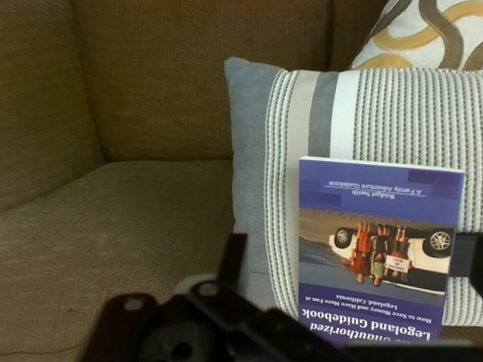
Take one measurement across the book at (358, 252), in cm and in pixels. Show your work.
True size: about 15.4 cm
Edge pixels: (299, 248), (450, 260)
Size in the image = sqrt((450 - 299)^2 + (260 - 248)^2) = 151 px
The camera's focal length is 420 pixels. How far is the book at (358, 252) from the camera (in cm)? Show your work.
Depth = focal length * true size / size in the image = 420 * 15.4 / 151 = 42.8 cm
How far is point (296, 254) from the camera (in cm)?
46.5
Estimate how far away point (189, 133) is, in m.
0.994
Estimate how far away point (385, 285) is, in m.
0.438
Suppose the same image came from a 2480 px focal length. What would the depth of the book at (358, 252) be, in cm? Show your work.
Depth = focal length * true size / size in the image = 2480 * 15.4 / 151 = 252.9 cm
